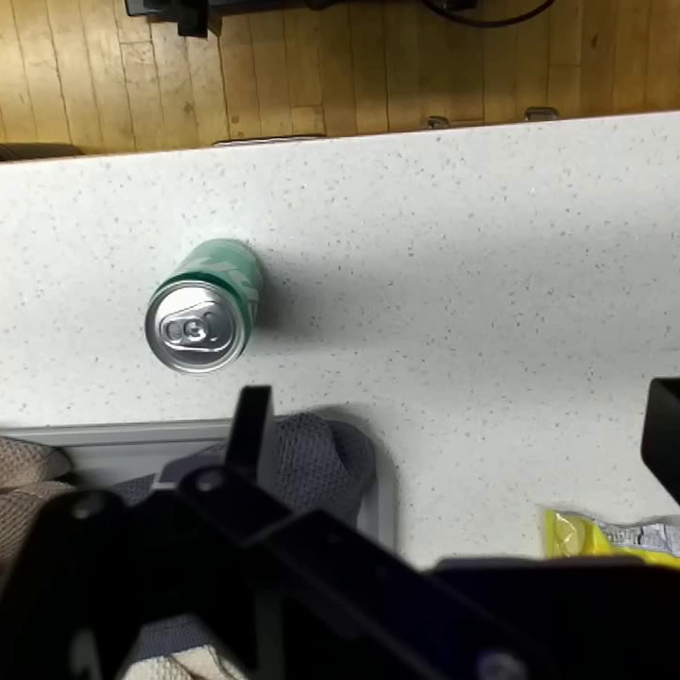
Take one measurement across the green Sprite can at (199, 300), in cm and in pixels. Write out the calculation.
True size ≈ 5.4 cm
Edge pixels: (171, 274), (246, 343)
Apparent size = √((246 − 171)² + (343 − 274)²) = 102 px
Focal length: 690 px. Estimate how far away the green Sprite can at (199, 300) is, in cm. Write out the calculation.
Depth = focal length × true size / apparent size = 690 × 5.4 / 102 = 36.5 cm
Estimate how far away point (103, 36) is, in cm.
123.9
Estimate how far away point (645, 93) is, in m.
1.303
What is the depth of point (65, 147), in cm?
130.5
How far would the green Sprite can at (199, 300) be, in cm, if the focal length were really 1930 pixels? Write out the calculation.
Depth = focal length × true size / apparent size = 1930 × 5.4 / 102 = 102.2 cm
